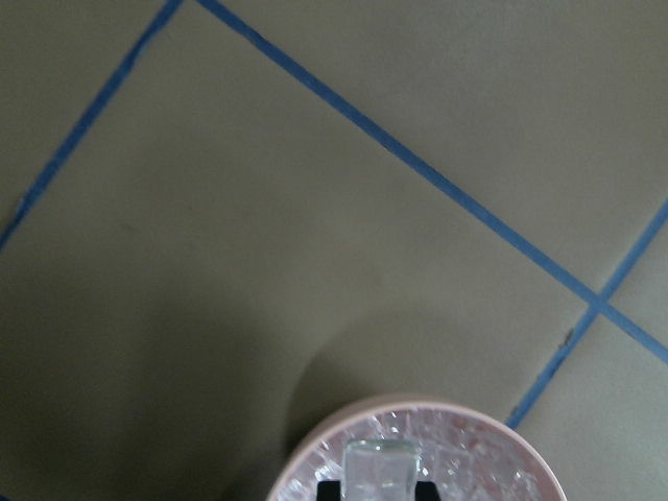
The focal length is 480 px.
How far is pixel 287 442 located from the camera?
0.389m

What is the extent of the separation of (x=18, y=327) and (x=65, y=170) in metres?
0.127

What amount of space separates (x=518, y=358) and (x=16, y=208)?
413 mm

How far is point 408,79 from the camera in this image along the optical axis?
38.1 cm

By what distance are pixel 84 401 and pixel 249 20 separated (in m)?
0.325

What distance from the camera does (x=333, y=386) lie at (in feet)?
1.275

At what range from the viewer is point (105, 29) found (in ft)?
1.201

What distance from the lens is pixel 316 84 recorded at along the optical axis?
377 millimetres

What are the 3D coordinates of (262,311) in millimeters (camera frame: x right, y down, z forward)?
(-58, 50, 383)

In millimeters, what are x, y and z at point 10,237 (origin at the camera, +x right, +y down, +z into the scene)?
(-249, -9, 369)

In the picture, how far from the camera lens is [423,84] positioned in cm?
38.2

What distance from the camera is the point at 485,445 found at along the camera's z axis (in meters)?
0.339

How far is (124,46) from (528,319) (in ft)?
1.259

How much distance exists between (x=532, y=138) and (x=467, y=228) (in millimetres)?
89

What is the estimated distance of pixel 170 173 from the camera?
0.374m

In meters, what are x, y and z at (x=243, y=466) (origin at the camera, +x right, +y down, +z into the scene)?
(-0.074, 0.175, 0.388)

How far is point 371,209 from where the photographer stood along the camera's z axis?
1.259ft

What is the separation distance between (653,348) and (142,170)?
44.0 cm
